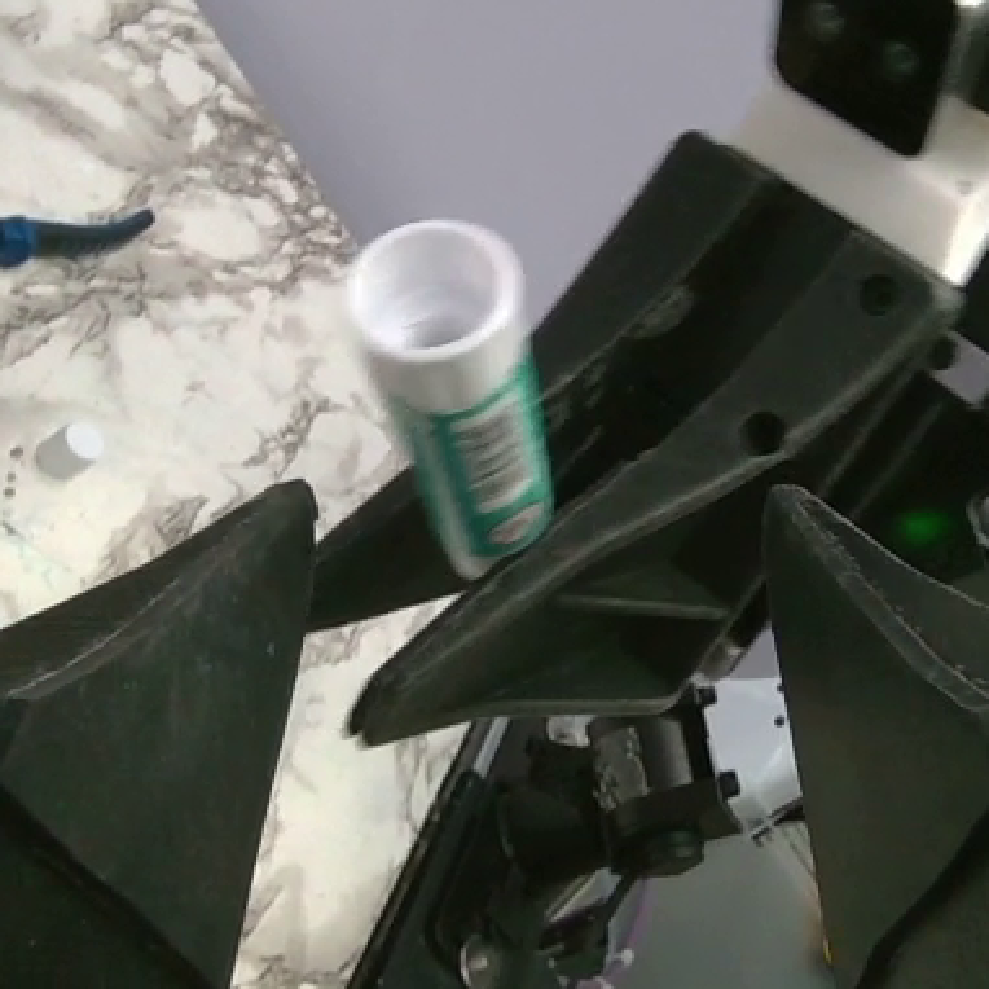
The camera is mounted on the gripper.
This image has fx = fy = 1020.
left or right from the gripper to the glue stick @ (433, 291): left
the glue stick observed depth: 12.0cm
